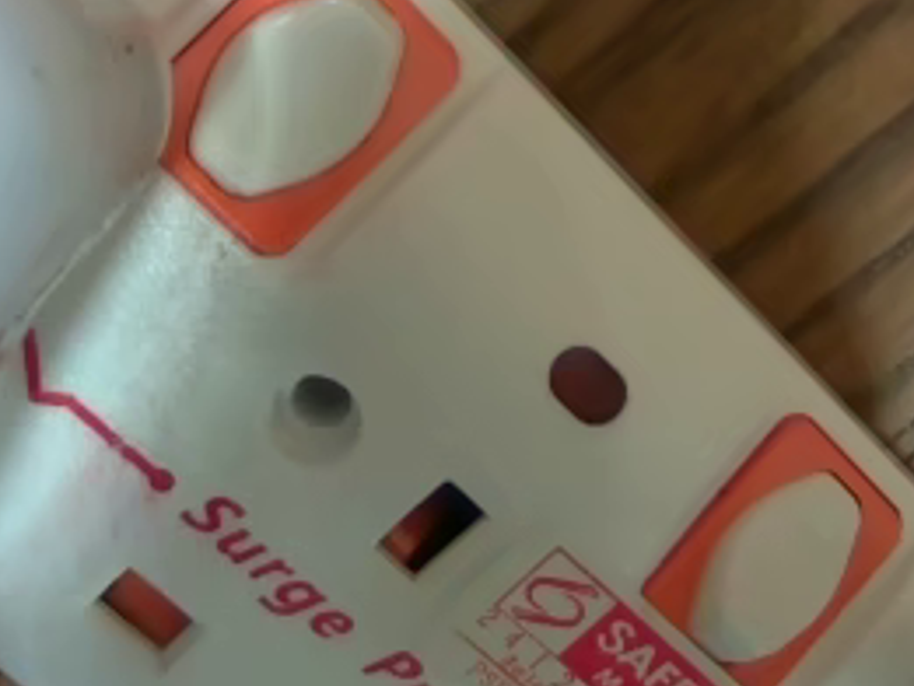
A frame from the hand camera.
**Question:** Let's figure out how wide the orange switch located at (768, 568) is. Give it in inches. Digits only.
**Answer:** 0.8

